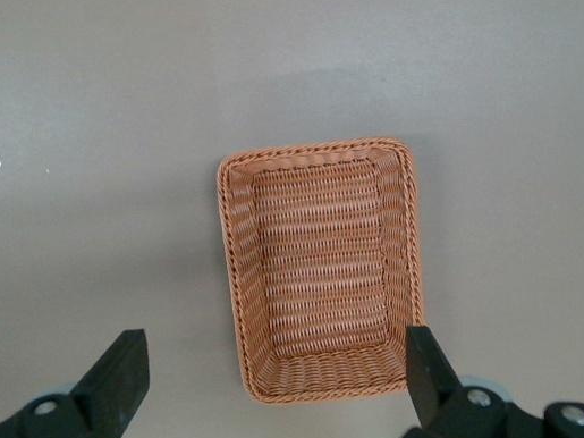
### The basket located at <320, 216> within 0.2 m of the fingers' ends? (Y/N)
N.

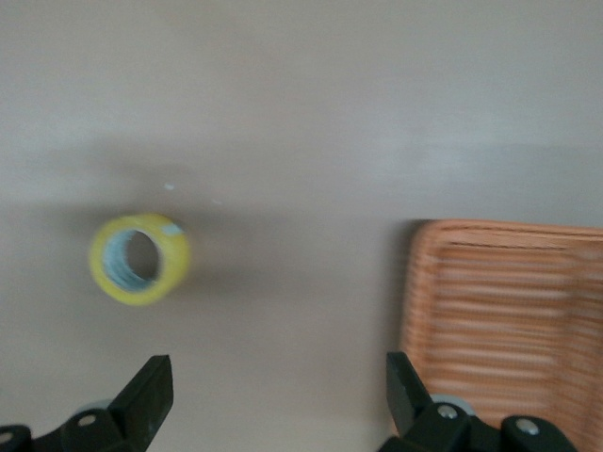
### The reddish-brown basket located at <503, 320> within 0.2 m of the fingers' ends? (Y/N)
N.

